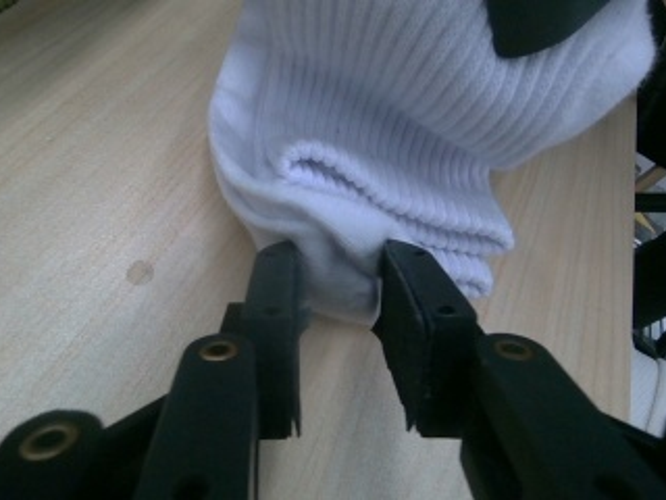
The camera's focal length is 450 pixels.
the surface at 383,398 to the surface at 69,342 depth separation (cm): 2.5
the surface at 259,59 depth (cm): 9.4
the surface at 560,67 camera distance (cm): 8.8
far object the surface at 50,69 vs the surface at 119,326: surface at 50,69
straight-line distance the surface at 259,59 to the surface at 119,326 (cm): 6.7
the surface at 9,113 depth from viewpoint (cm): 10.9
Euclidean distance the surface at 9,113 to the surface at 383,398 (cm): 12.2
